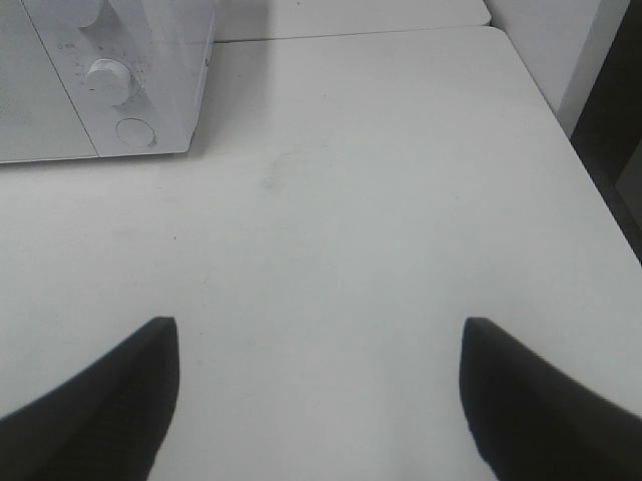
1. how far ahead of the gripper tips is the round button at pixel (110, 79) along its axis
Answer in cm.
About 35.0 cm, forward only.
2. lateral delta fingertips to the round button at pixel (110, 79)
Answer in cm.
Should be 17.3 cm to the left.
